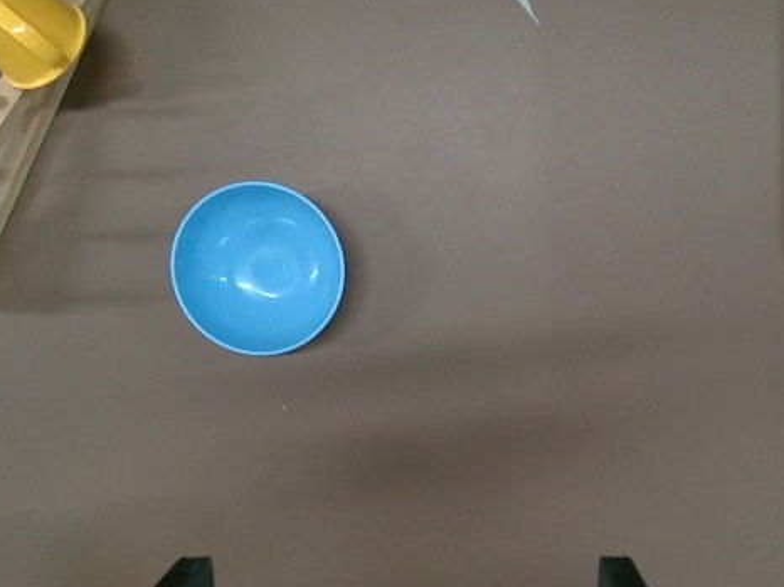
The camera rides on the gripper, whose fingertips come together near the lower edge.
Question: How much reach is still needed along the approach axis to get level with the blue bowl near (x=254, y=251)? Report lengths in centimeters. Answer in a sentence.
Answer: Moving straight along its axis, the tool tip reaches the level of the blue bowl near (x=254, y=251) after 38.3 centimeters.

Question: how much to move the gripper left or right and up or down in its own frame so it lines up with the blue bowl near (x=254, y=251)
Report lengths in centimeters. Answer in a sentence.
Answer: Aligning the claw with the blue bowl near (x=254, y=251) in the tool frame takes 15.1 centimeters to the left and 9.0 centimeters up.

